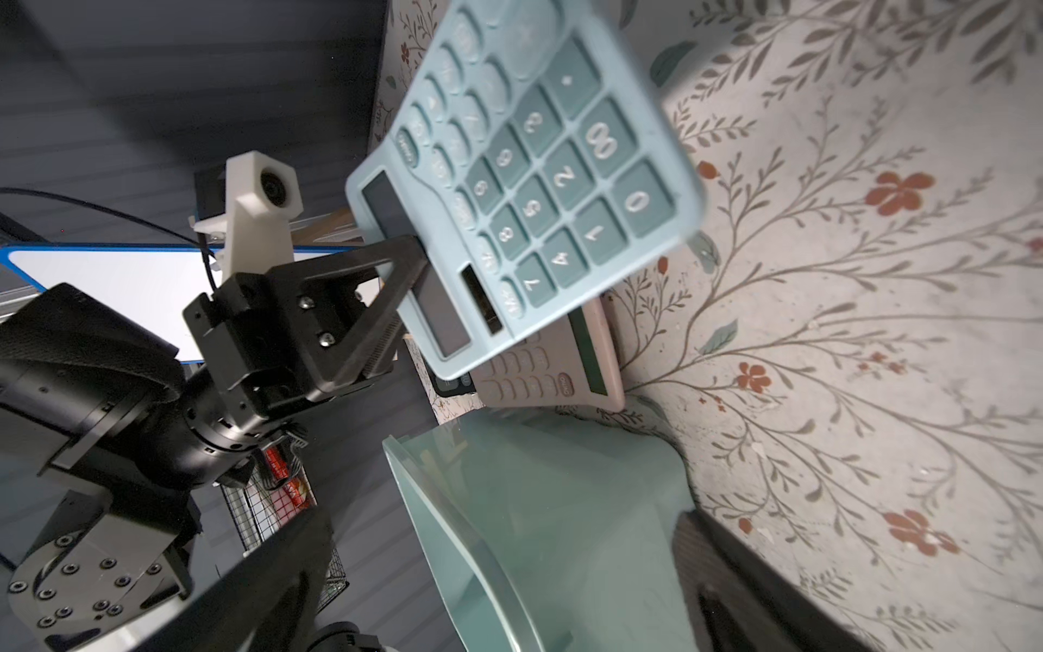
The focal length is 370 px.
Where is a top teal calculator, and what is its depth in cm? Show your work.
Position in the image: (530, 166)
Endpoints: (432, 40), (584, 302)
Size in the image = sqrt((584 - 432)^2 + (302 - 40)^2) = 303 px
Actual size: about 11.5 cm
Distance from the camera = focal length * actual size / size in the image = 370 * 11.5 / 303 = 14.0 cm
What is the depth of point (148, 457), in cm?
20.5
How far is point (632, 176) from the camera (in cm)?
11.9
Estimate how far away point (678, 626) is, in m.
0.208
